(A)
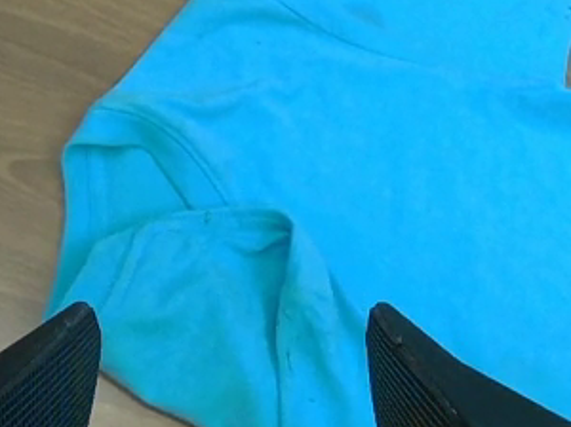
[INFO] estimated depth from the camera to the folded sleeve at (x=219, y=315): 34 centimetres
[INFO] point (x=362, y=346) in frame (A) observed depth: 34 centimetres
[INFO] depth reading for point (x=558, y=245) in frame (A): 41 centimetres
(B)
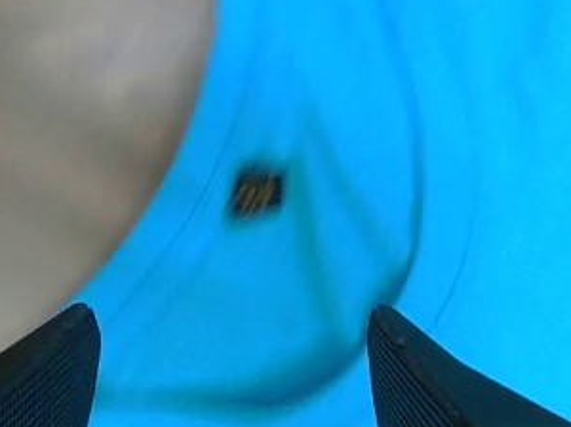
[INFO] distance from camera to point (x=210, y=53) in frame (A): 39 centimetres
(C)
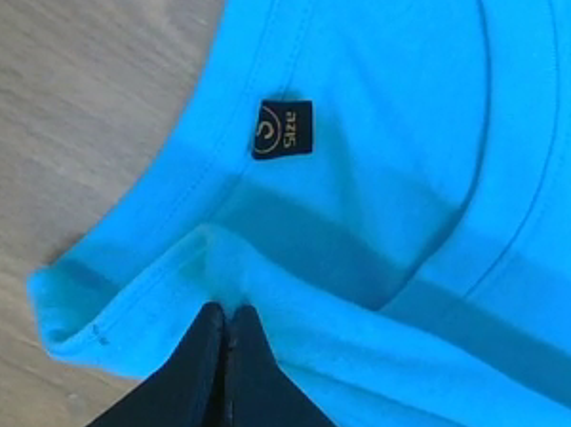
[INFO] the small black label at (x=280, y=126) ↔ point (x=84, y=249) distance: 7 centimetres
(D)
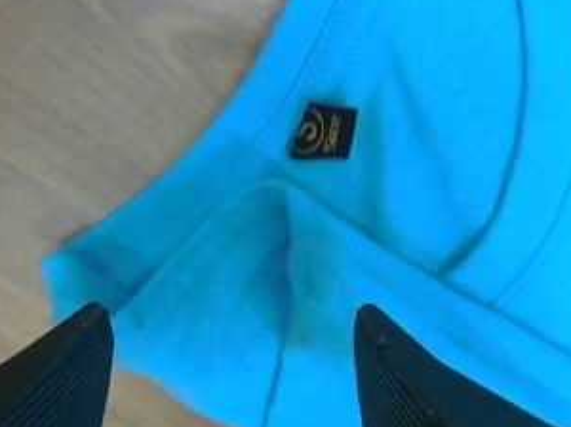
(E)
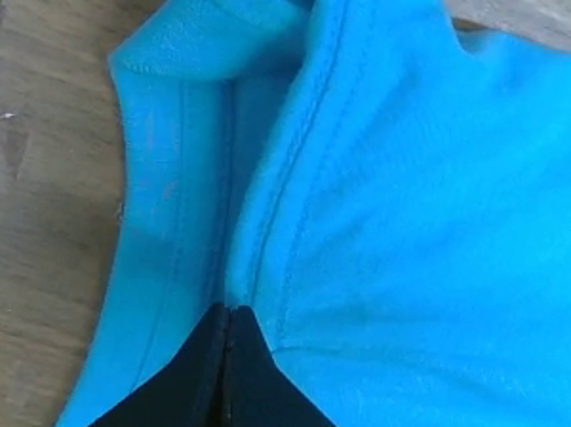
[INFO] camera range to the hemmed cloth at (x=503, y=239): 17 centimetres
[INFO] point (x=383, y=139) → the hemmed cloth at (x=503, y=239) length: 4 centimetres
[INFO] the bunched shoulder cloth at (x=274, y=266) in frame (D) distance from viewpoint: 22 centimetres
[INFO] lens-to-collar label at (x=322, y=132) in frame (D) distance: 21 centimetres
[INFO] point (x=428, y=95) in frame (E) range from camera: 16 centimetres
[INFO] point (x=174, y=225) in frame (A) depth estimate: 35 centimetres
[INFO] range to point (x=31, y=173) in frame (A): 34 centimetres
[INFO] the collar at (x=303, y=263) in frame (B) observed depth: 23 centimetres
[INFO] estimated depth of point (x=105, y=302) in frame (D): 22 centimetres
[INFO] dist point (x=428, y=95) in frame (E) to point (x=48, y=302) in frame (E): 9 centimetres
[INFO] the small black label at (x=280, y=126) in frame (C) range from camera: 20 centimetres
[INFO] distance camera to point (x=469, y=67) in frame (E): 16 centimetres
